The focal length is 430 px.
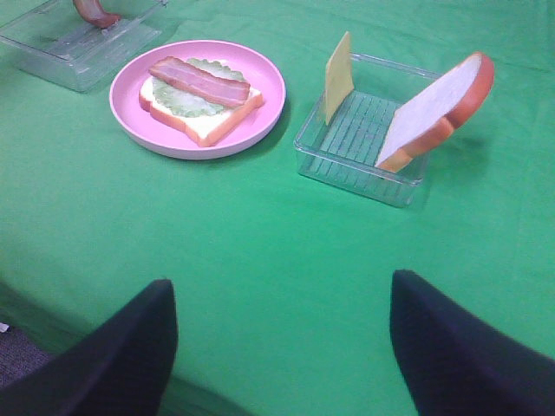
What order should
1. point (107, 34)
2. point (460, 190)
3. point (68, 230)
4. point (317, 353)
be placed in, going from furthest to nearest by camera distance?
point (107, 34) > point (460, 190) > point (68, 230) > point (317, 353)

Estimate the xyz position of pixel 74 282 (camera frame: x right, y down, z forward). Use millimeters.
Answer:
(-179, 79, 384)

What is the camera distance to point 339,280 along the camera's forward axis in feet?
1.293

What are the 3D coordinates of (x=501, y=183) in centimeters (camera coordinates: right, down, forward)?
(24.8, -1.0, 48.3)

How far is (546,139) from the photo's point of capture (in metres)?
0.536

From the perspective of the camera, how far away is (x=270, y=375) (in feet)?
1.112

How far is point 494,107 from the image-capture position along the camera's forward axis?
57.4 centimetres

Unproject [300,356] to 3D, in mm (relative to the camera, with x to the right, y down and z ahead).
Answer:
(19, 132, 349)

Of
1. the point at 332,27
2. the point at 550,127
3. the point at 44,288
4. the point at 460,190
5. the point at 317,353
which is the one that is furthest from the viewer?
the point at 332,27

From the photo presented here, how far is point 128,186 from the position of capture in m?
0.453

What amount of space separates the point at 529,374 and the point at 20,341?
1191 mm

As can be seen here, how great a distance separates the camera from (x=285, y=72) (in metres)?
0.600

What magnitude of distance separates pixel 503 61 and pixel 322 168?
0.380 meters

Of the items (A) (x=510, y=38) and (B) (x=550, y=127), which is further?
(A) (x=510, y=38)

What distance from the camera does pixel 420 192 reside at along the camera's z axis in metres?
0.468

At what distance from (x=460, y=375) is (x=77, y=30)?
694 mm

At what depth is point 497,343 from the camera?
3.19 inches

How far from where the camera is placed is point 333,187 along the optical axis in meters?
0.466

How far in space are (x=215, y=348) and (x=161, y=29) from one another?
0.497 metres

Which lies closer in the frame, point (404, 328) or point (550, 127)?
point (404, 328)

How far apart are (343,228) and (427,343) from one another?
0.336 m

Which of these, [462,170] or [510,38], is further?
[510,38]

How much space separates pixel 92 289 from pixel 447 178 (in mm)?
378
